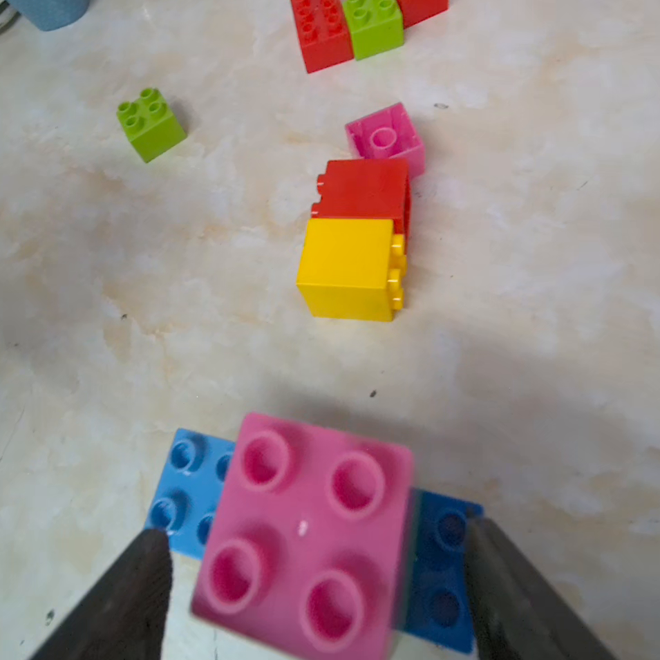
1. Judging by the image, how wide do you think the yellow brick at (350, 269) is?
A. 2 inches
B. 1 inch
A.
2. Say which is more distant from the camera: the yellow brick at (350, 269) or the green brick at (152, 128).
A. the green brick
B. the yellow brick
A.
3. would the green brick at (152, 128) be more than 2 inches across
A. Yes
B. No
B.
4. Give the 3D distance separating the pink brick at (304, 549) and the green brick at (152, 128).
A. 10 inches
B. 5 inches
C. 20 inches
D. 3 inches
A.
5. Estimate the distance between the camera and the pink brick at (304, 549).
A. 5 inches
B. 3 inches
B.
